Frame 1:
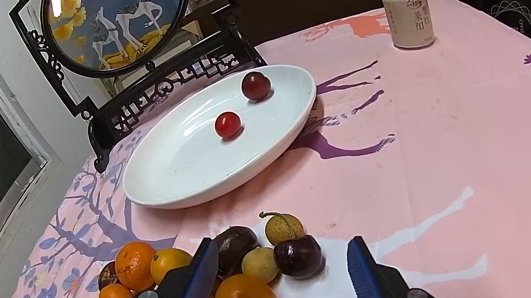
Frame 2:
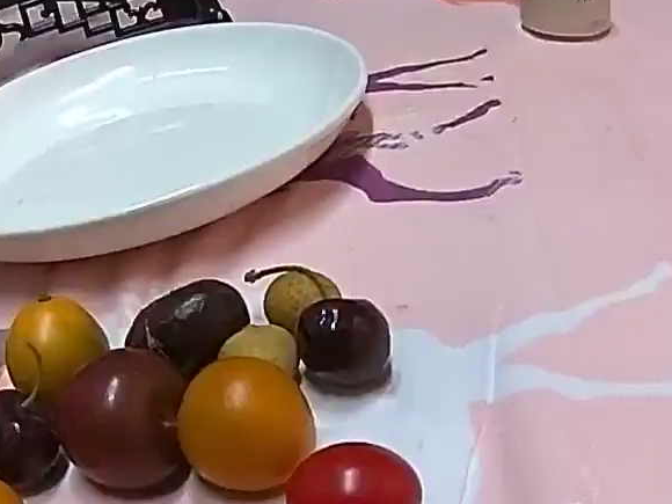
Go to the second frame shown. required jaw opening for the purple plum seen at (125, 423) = 3.4 cm
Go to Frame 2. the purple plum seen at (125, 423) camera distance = 19.1 cm
